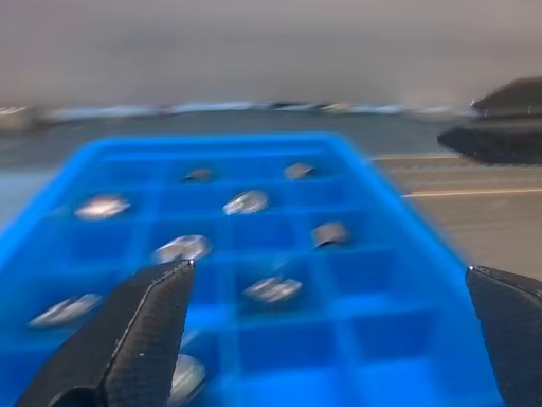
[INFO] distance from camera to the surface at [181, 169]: 0.37 meters
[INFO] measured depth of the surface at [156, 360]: 0.08 meters
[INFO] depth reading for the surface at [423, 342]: 0.20 meters
